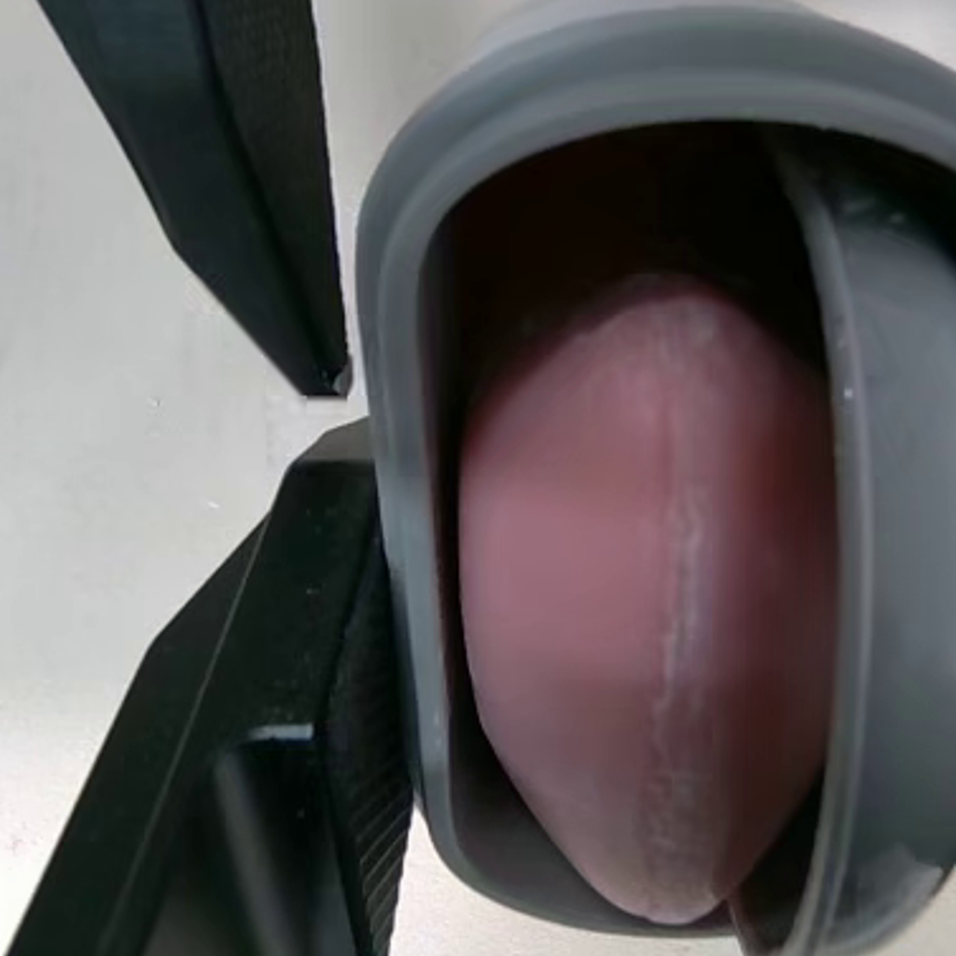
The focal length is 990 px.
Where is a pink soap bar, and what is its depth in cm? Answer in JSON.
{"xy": [652, 612], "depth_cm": 5.5}
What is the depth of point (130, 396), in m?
0.139
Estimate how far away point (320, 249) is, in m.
0.068
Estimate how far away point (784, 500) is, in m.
0.055
